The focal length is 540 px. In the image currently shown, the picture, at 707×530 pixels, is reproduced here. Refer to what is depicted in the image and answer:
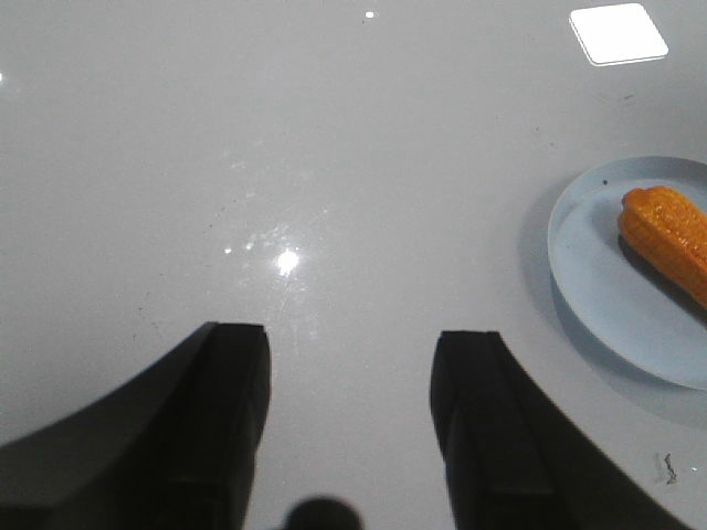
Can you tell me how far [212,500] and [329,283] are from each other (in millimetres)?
321

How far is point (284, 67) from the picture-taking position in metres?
0.517

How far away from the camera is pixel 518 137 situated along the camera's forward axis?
1.517 ft

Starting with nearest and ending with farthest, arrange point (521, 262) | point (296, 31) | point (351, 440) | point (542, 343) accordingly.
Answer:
point (351, 440) < point (542, 343) < point (521, 262) < point (296, 31)

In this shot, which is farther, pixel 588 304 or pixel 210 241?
pixel 210 241

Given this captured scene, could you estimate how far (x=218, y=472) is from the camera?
3.06 inches

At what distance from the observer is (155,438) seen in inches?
3.04

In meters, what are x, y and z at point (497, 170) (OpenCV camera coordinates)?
(0.118, -0.057, 0.446)

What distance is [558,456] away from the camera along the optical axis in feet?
0.254

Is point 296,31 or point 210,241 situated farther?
point 296,31

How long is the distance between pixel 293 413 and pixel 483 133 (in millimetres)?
279

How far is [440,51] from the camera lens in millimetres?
521

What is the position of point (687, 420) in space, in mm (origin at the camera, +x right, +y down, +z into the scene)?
(209, 113, 342)

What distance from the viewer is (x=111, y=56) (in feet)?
1.748

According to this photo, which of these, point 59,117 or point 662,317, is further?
point 59,117

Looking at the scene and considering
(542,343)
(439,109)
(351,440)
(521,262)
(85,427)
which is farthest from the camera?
(439,109)

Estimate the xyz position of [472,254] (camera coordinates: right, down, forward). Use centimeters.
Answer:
(8.8, 1.1, 40.7)

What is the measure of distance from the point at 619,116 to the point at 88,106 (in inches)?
18.56

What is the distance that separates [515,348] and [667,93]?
0.286 metres

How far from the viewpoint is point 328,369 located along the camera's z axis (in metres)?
0.365

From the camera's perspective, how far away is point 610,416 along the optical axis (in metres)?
0.344

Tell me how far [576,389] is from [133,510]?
13.27 inches

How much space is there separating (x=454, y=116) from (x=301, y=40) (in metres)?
0.176
